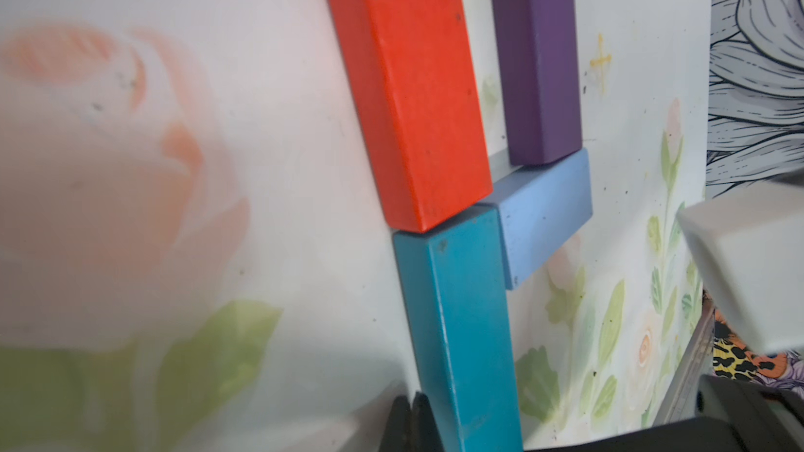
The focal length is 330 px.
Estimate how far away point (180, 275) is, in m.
0.061
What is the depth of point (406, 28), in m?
0.070
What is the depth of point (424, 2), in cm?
7.2
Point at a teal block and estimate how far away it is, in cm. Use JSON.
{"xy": [448, 258], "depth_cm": 8.4}
